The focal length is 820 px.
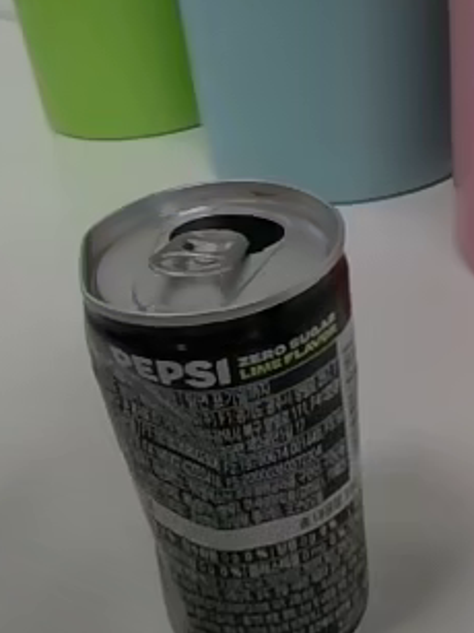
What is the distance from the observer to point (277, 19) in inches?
13.67

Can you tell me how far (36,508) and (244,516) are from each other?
0.11 metres

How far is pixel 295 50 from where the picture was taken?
35.3 cm

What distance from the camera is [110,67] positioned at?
0.48 meters

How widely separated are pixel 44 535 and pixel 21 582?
17 mm

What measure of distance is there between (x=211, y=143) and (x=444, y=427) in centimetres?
22.7

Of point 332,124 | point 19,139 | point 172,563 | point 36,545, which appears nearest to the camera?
point 172,563

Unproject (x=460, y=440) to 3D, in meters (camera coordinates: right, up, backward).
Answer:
(0.068, -0.038, -0.249)

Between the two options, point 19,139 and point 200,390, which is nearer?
point 200,390

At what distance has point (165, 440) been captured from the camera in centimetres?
15.5

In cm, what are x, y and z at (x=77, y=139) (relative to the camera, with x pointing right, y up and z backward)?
(-10.2, 11.4, -51.7)

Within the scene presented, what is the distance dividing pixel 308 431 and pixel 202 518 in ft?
0.09

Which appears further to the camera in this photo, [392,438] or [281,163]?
[281,163]

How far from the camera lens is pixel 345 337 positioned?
0.15 metres

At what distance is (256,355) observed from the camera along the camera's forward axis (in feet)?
0.46

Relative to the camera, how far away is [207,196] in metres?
0.17

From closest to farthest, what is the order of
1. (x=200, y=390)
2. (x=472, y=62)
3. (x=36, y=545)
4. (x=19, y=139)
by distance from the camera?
(x=200, y=390) → (x=36, y=545) → (x=472, y=62) → (x=19, y=139)

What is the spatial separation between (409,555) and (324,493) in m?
0.07

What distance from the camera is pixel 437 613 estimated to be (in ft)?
0.66

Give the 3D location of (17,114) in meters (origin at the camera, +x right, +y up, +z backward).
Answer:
(-0.158, 0.146, -0.579)

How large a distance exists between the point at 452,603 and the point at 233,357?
106 mm

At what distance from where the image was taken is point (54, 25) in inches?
18.59

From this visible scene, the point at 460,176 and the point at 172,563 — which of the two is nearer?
the point at 172,563
